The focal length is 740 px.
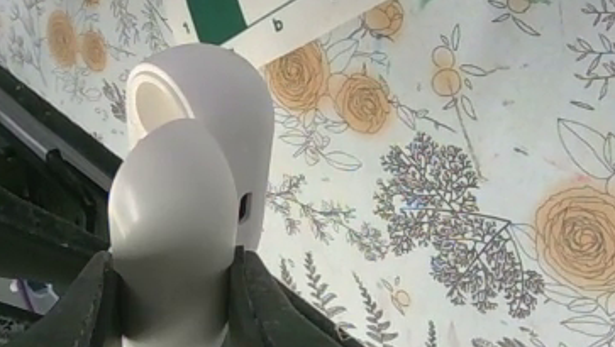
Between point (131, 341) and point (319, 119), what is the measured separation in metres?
0.230

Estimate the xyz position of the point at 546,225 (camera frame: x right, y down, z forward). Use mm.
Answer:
(87, 20, 292)

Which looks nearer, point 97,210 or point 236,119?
point 236,119

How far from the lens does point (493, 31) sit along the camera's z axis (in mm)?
286

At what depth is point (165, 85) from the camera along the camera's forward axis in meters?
0.129

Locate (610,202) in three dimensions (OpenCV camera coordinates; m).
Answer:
(0.102, 0.010, 0.275)

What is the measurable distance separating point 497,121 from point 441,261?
6.8 cm

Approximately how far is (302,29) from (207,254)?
0.768ft

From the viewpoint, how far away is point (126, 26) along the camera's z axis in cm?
43.5

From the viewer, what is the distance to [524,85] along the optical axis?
0.930 feet

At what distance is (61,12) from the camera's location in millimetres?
481

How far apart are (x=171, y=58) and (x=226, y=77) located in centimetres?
1.1

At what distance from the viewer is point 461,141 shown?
30.7 cm

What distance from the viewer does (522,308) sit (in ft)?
1.008

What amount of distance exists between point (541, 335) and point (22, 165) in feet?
1.322

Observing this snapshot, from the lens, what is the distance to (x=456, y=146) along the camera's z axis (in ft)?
1.013

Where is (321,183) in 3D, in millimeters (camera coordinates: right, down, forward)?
(5, 5, 362)

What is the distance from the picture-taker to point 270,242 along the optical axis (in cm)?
39.6

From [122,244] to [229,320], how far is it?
0.093 ft
